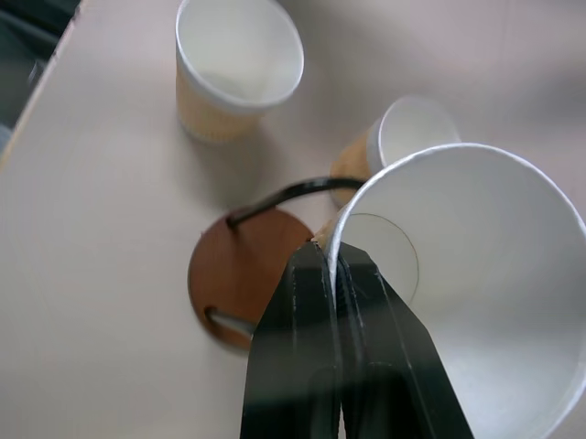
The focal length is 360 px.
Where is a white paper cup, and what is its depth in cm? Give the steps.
Location: (263, 61)
Endpoints: (177, 70), (302, 70)
Span in pixels = 302 - 177 = 125 px
True span ~ 7.5 cm
Distance = focal length * true span / span in pixels = 360 * 7.5 / 125 = 21.6 cm
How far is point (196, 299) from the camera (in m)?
0.252
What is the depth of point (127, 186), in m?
0.250
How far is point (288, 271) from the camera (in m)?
0.076
